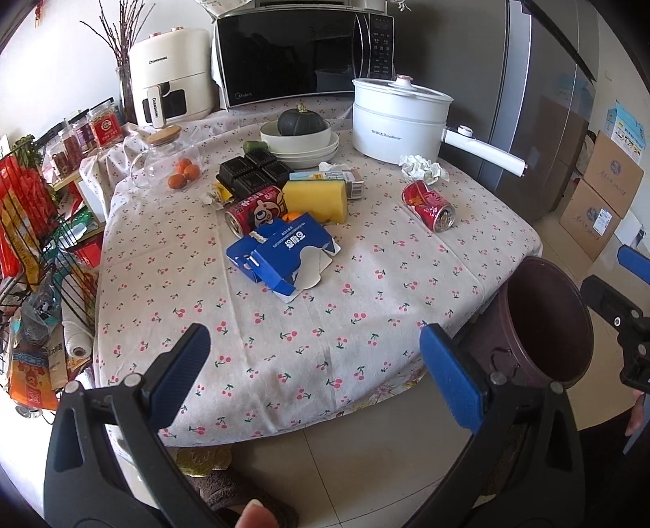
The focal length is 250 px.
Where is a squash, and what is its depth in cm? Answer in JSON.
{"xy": [296, 122], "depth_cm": 44.9}
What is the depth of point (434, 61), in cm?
52.8
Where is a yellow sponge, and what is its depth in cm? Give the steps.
Pixel: (323, 198)
Edge pixels: (285, 202), (346, 201)
Span in pixels = √((346 − 285)² + (202 − 201)²) = 61 px
Physical span ≈ 8.8 cm
Distance from the camera = focal length × physical span / span in pixels = 250 × 8.8 / 61 = 36.1 cm
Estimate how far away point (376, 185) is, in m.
0.448
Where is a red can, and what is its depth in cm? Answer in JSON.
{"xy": [425, 202], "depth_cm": 35.5}
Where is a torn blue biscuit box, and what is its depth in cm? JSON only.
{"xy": [289, 257], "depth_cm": 28.5}
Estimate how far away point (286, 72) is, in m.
0.477
